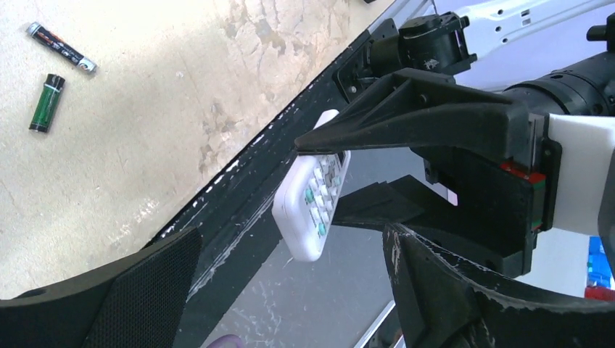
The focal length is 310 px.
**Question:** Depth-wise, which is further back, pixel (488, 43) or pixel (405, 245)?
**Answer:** Pixel (488, 43).

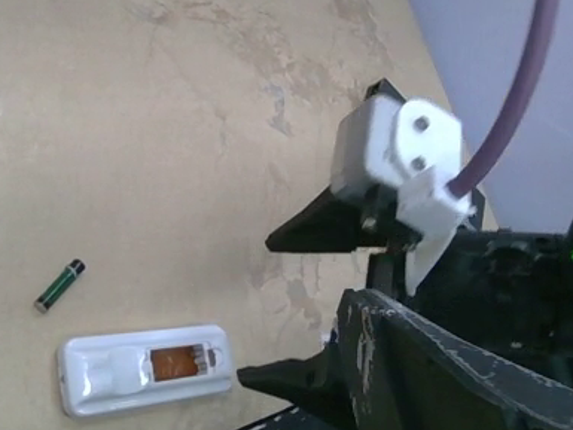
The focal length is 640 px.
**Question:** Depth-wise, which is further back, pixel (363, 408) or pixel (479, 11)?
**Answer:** Pixel (479, 11).

